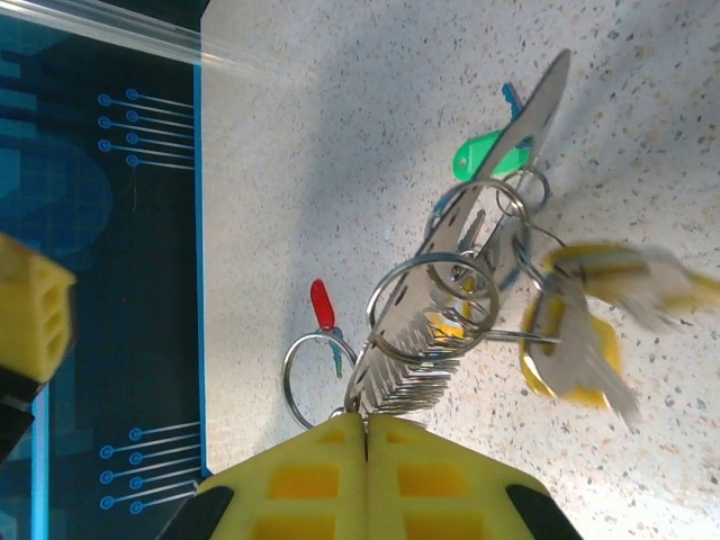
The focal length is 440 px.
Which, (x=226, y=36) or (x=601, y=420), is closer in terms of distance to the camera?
(x=601, y=420)

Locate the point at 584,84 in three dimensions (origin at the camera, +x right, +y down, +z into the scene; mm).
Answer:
(97, -82, 190)

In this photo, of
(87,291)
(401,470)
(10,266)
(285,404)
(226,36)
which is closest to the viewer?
(401,470)

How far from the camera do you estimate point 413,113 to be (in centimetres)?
28.1

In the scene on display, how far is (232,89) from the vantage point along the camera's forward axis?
571 mm

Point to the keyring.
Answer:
(450, 315)

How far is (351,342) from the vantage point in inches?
13.28

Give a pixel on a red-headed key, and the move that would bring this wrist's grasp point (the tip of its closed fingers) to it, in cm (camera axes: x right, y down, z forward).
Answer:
(323,304), offset (-3.3, -1.0, 27.8)

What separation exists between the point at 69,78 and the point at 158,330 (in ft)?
1.33

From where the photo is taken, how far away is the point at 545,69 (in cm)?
20.5

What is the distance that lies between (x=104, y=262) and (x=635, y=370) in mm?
704

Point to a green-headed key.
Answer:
(480, 151)

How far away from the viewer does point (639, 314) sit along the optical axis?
0.17 meters

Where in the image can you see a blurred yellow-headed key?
(576, 363)

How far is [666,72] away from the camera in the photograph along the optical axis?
0.538ft

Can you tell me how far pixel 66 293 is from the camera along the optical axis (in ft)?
0.55

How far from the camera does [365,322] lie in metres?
0.32

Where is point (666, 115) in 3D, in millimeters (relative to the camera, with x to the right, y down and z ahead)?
(115, -60, 164)

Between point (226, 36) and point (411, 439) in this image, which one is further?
point (226, 36)

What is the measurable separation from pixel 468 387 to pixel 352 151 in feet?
0.64

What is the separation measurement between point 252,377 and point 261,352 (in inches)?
1.64
